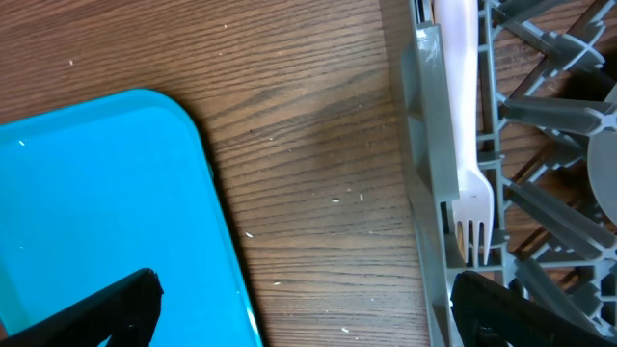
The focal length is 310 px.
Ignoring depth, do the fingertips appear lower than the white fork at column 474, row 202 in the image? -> Yes.
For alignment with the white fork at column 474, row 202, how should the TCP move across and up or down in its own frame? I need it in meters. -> Shift 0.098 meters right and 0.020 meters down.
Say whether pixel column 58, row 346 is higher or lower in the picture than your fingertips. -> In the picture, pixel column 58, row 346 appears lower than the fingertips.
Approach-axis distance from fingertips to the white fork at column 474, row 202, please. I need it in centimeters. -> 8.6 centimeters more.
